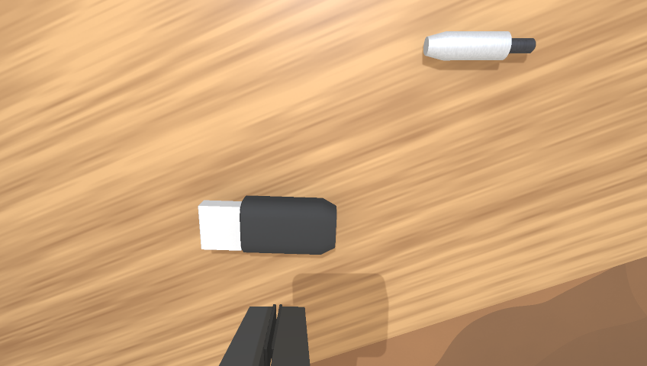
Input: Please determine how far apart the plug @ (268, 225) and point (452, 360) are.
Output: 12.8 cm
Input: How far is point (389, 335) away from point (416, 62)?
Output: 13.3 cm
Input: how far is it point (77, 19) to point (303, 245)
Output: 12.5 cm
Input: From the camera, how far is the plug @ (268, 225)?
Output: 13.7 cm
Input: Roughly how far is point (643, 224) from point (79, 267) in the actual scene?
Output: 26.6 cm
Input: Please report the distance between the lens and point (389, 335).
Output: 17.2 cm
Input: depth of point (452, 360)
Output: 18.0 cm
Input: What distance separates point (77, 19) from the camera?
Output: 12.9 cm
